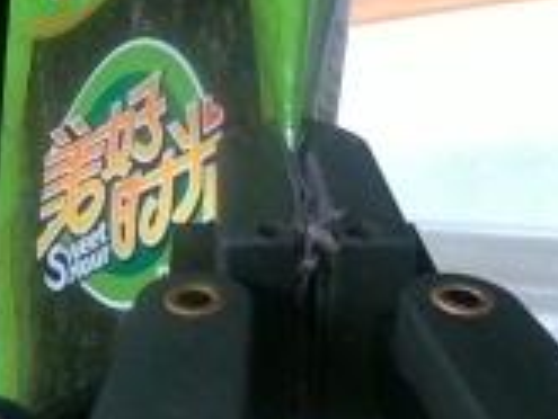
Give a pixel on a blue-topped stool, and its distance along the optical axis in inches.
Blue-topped stool not found.
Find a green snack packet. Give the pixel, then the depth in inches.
(174, 86), 5.3 in
